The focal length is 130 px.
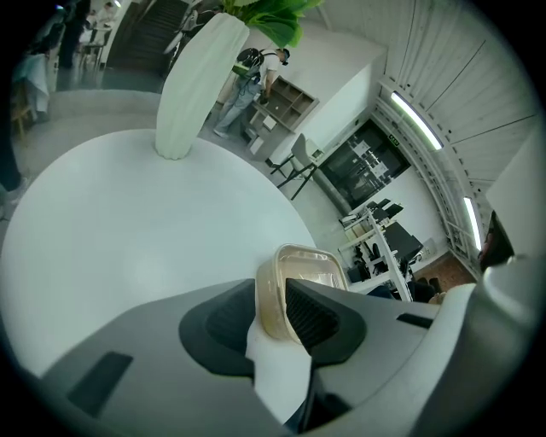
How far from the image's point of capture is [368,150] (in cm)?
350.2

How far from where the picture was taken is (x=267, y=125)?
1666 millimetres

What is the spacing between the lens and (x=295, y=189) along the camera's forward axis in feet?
8.175

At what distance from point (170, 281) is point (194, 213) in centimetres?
9.3

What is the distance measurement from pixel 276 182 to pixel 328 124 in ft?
5.335

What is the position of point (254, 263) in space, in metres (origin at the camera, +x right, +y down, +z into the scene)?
(-0.026, 0.069, 0.184)

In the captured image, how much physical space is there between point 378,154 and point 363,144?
0.586 meters

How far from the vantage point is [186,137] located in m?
0.170

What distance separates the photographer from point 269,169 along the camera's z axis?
2.264 m

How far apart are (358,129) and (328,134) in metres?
2.180

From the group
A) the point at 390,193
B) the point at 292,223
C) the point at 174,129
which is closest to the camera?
the point at 174,129

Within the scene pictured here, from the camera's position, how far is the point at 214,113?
1.778 meters

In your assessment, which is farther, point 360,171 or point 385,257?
point 360,171

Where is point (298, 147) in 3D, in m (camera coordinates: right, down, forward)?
(0.340, -0.927, 1.579)

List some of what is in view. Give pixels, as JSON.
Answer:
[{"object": "tabletop", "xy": [128, 230]}, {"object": "container", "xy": [303, 271]}, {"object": "white vase", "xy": [200, 80]}]

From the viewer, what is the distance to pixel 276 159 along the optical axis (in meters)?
2.245

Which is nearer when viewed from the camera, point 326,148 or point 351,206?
point 326,148

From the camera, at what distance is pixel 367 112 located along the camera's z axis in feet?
8.435
